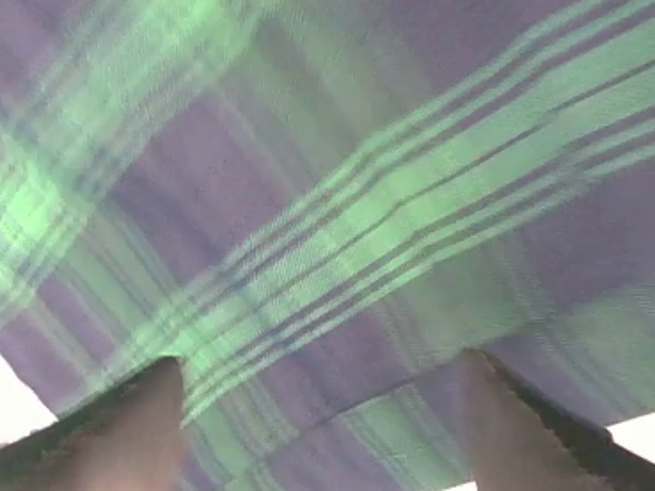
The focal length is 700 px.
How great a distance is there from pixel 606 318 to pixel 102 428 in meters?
0.145

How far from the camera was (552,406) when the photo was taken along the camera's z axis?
107 mm

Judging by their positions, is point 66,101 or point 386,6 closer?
point 386,6

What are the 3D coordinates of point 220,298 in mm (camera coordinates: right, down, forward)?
(-39, 20, 259)

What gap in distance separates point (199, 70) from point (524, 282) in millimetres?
117

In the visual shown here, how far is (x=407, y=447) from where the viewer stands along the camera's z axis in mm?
251

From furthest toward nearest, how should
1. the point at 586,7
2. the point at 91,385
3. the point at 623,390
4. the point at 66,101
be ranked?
the point at 91,385 → the point at 66,101 → the point at 623,390 → the point at 586,7

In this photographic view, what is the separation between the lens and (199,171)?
23.7 centimetres

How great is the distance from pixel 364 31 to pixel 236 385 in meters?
0.150

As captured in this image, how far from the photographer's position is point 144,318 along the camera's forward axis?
28.3cm

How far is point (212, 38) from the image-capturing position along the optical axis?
21.2 cm

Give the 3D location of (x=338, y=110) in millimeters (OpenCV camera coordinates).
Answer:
(3, -39, 204)

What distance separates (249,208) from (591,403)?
125 millimetres

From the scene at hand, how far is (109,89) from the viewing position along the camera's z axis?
239 mm

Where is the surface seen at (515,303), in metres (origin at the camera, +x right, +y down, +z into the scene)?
(0.056, 0.017, 0.205)

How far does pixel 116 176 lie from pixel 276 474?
137 millimetres

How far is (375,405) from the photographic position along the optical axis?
24.9 cm

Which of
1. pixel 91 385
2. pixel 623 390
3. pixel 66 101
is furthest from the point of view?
pixel 91 385

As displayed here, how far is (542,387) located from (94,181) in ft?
0.568

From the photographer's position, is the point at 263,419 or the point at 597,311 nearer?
the point at 597,311

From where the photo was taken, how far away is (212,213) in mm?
243

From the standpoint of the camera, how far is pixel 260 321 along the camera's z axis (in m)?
0.256

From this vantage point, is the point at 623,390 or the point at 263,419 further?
the point at 263,419
